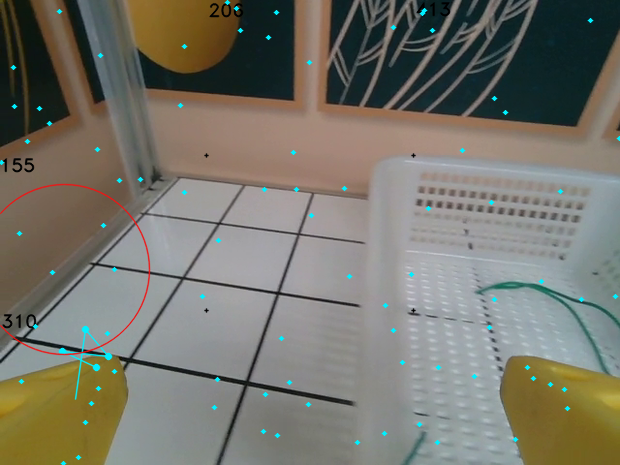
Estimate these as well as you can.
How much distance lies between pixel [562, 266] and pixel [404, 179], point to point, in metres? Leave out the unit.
0.190
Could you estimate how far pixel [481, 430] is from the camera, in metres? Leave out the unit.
0.266
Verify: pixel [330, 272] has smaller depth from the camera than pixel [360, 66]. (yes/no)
Yes
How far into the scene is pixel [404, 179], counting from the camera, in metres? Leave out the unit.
0.404
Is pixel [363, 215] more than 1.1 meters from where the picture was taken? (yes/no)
No
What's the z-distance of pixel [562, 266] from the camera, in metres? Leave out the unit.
0.400
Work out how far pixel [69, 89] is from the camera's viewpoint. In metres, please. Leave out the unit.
0.450
